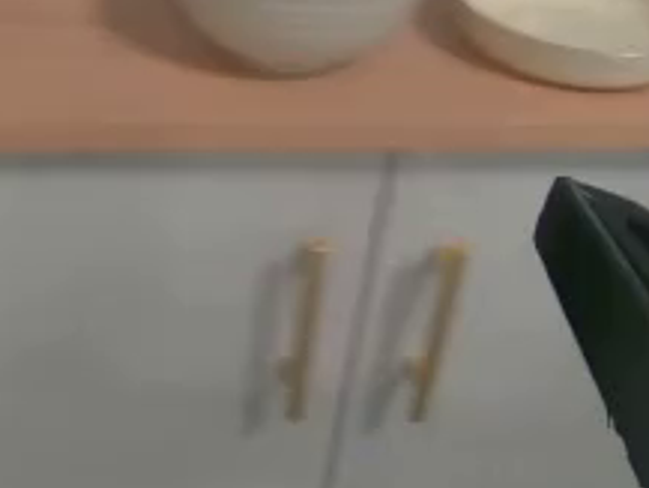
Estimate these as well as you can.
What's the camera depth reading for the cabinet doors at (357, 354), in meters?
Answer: About 0.59m
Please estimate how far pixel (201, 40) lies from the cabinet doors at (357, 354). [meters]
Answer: About 0.20m
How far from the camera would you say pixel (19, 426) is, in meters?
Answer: About 0.59m
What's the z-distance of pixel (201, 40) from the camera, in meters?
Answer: About 0.56m
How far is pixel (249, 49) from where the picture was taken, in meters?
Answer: About 0.52m
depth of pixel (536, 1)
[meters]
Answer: About 0.63m
